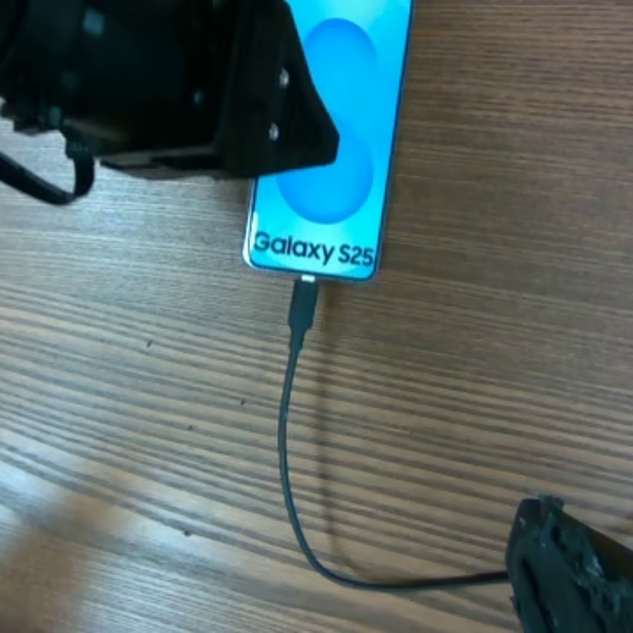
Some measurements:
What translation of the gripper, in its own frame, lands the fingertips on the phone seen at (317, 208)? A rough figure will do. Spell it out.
thirty-eight millimetres to the right; four millimetres up; two hundred millimetres forward
